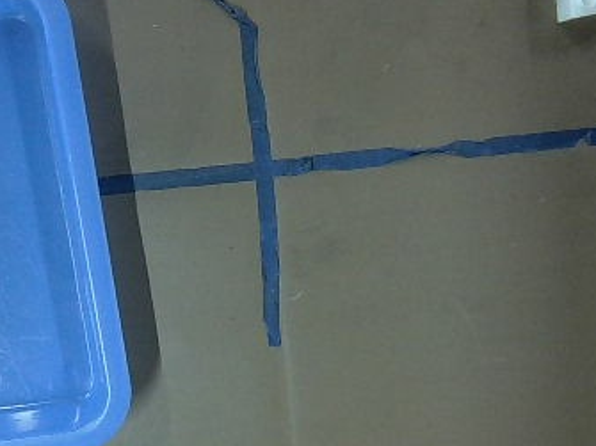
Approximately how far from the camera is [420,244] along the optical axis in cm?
47.6

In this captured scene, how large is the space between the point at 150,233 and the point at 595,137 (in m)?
0.254

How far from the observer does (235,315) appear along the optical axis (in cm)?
47.3

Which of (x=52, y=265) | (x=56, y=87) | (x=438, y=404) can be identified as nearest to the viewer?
(x=56, y=87)

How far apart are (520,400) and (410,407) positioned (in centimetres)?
6.6

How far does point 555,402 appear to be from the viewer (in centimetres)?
49.5

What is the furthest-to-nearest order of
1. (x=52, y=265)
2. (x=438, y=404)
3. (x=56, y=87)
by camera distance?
(x=438, y=404) → (x=52, y=265) → (x=56, y=87)

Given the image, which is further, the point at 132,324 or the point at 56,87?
the point at 132,324

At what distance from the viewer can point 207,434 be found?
480 mm

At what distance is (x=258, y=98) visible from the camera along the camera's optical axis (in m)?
0.458

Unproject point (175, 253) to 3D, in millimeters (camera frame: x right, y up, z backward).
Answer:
(-70, -17, -465)

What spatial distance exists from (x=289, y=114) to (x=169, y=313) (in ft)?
0.432

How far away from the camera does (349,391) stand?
484 millimetres

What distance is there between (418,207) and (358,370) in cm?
10.1

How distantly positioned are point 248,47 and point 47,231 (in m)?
0.152

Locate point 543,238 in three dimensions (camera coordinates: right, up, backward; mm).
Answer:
(139, -10, -482)

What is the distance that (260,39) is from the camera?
0.455 metres

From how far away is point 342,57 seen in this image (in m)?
0.460

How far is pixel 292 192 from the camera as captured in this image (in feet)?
1.531

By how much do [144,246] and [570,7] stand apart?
0.852 ft

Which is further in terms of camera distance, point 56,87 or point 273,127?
point 273,127

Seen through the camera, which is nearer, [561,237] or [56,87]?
[56,87]

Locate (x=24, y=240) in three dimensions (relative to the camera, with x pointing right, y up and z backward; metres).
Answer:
(-0.155, -0.010, -0.457)
